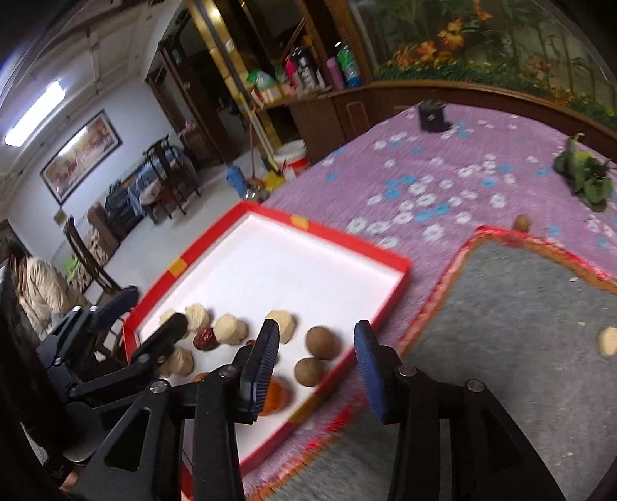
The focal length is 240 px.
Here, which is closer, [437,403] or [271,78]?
[437,403]

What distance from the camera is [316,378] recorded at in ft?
0.50

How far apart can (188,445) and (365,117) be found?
1624 millimetres

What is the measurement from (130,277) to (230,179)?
1.71 metres

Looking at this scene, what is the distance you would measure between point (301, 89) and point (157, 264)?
2137 mm

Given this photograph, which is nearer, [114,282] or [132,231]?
[114,282]

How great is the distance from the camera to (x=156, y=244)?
95.78 inches

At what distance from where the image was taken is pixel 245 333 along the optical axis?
0.668 ft

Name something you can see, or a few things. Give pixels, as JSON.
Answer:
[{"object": "person", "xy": [35, 293]}, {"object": "grey mat", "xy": [521, 328]}]

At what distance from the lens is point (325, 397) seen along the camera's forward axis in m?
0.15

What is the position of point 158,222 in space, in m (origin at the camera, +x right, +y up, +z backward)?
(-2.340, 0.646, -2.955)

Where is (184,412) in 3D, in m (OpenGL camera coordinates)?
(-0.047, -0.054, -0.064)

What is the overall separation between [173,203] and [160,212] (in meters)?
0.63

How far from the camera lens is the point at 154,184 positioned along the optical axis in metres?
2.25

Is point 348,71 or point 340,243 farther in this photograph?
point 348,71

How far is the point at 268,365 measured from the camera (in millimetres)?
96

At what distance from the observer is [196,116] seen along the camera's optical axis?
2.76m

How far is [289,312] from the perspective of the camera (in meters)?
0.21
